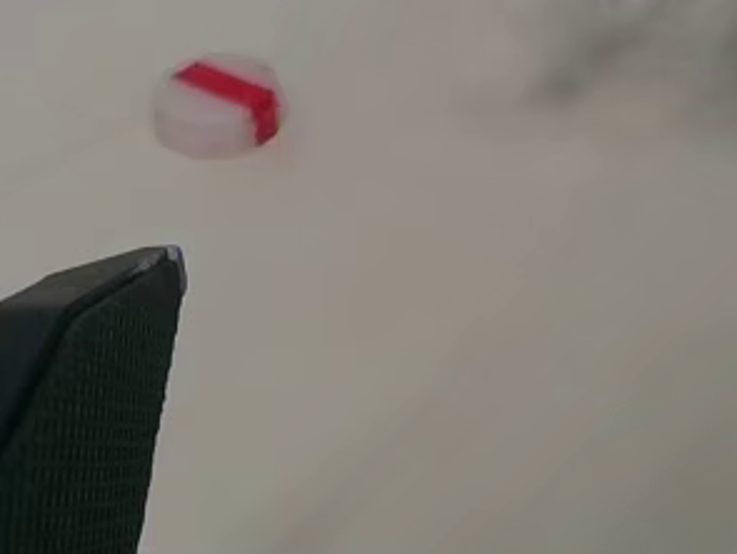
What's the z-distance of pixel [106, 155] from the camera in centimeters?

29.0cm

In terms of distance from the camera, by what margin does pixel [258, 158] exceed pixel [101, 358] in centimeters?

20.8cm

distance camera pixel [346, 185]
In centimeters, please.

28.0cm

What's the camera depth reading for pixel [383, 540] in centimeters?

20.0cm

